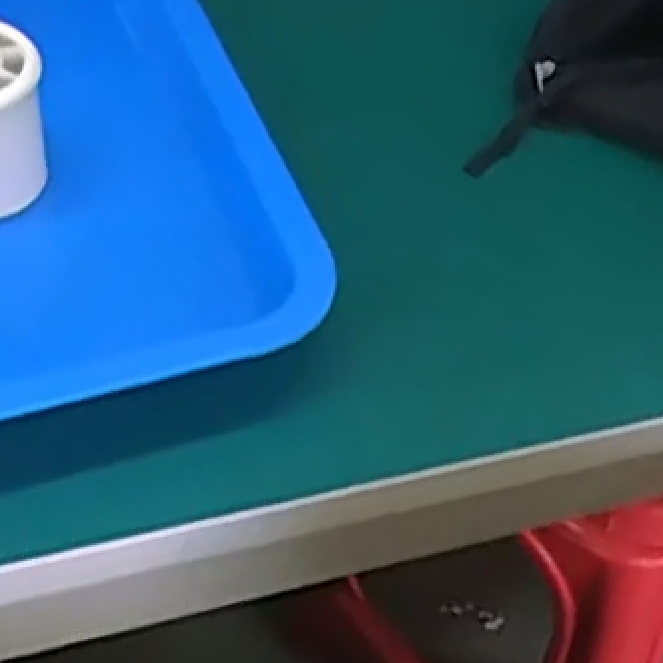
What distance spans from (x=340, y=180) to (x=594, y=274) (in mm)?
153

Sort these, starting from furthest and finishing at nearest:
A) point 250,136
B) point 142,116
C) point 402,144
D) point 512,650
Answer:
1. point 512,650
2. point 402,144
3. point 142,116
4. point 250,136

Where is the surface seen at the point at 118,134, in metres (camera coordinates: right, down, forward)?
(-0.090, -0.084, 0.521)

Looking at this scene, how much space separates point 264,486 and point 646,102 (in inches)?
12.77

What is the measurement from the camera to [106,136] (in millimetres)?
522

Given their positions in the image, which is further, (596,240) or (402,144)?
(402,144)

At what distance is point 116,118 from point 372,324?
190 mm

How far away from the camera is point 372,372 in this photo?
2.165ft

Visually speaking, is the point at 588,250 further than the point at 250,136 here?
Yes

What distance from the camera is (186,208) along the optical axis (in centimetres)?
48.8

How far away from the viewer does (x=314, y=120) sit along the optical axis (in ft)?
2.19

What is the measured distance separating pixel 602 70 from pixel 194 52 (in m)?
0.18

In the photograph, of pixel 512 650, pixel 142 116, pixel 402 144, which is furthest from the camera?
pixel 512 650

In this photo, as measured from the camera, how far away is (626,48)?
1.717ft

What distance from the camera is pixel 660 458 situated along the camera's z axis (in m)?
0.44

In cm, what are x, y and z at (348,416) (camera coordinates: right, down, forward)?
(1.0, 4.7, 67.8)

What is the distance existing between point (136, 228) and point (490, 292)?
0.19 meters

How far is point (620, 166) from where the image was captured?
0.52 metres

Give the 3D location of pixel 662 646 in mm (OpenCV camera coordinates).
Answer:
(239, 228, 874)

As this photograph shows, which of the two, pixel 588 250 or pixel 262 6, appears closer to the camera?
pixel 588 250

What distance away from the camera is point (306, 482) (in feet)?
2.31

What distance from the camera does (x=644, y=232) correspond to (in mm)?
542

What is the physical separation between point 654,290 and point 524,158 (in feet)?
0.30
